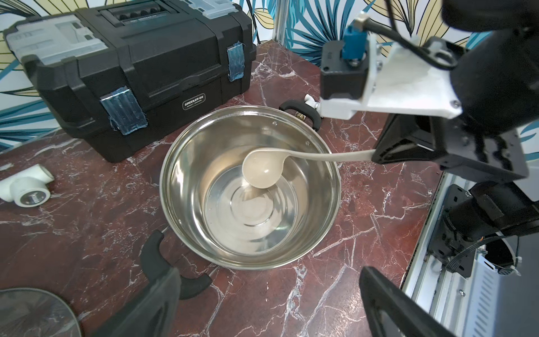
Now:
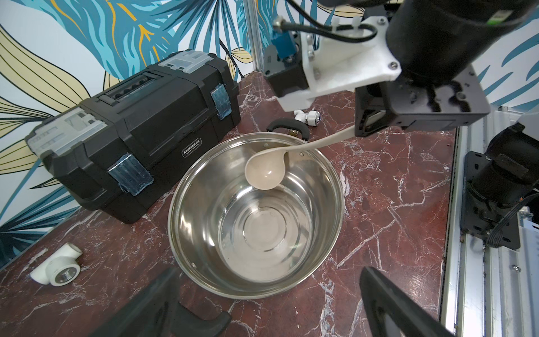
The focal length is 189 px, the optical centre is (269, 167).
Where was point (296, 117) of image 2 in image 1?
[307, 103]
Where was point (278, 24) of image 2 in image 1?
moved
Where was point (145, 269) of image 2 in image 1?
[123, 213]
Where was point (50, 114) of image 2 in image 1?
[37, 12]
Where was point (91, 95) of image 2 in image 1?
[90, 6]
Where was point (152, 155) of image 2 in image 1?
[151, 96]
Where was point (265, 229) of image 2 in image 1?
[252, 204]
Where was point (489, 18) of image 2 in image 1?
moved
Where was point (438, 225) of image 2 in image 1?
[409, 241]
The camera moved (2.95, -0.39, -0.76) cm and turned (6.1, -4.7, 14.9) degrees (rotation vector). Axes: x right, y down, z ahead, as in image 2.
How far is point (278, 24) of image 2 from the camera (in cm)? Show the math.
In image 1: it moved, so can't triangulate
Depth by eye ≈ 11.8 cm
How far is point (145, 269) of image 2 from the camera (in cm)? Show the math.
In image 1: (123, 213)
Lens distortion: small, but non-square pixels can throw off triangulation
Depth by eye ≈ 35.3 cm
